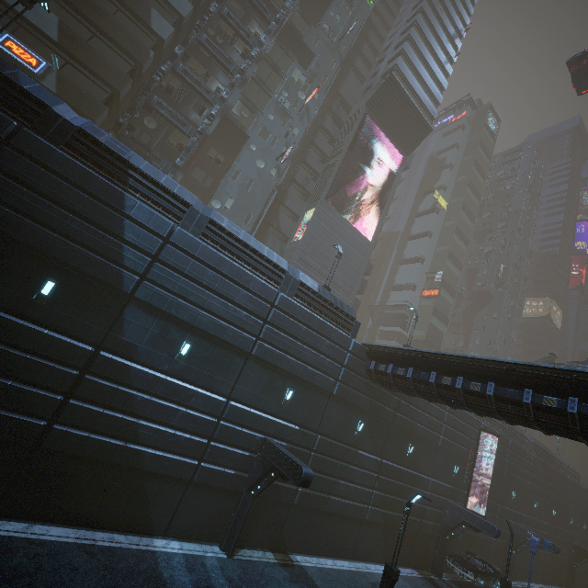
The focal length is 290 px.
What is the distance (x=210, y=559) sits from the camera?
1230 centimetres

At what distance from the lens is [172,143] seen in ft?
88.3

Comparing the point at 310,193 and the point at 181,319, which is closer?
the point at 181,319

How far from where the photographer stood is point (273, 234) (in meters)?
32.6

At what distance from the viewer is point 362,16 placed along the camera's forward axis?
3941cm

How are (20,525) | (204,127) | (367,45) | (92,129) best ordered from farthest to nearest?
(367,45), (204,127), (92,129), (20,525)

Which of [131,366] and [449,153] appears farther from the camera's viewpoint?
[449,153]

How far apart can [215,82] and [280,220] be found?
14.2 metres

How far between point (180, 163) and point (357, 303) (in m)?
25.7

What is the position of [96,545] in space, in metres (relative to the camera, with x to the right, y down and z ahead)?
(-7.01, 8.90, 10.41)

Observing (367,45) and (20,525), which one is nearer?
(20,525)

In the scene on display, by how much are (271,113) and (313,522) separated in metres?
35.1

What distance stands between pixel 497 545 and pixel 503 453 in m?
7.93

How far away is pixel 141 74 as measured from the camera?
2247cm

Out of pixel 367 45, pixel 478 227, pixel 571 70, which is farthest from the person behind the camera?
pixel 478 227

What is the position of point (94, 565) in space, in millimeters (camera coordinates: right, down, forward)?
(-6500, 8830, 9562)

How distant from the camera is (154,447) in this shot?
40.2 ft

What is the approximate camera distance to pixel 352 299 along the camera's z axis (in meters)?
33.8

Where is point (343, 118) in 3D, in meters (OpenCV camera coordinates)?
(6.46, -22.99, 38.62)

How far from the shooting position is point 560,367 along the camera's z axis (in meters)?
10.8

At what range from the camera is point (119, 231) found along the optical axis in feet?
39.0

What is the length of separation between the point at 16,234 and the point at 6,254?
741mm

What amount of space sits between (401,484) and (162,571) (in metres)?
16.0
